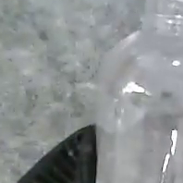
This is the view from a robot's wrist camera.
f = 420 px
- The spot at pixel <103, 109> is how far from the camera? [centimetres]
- ~13.8 centimetres
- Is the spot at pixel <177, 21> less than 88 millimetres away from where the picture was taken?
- no
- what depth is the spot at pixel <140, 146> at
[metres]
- ~0.138 metres
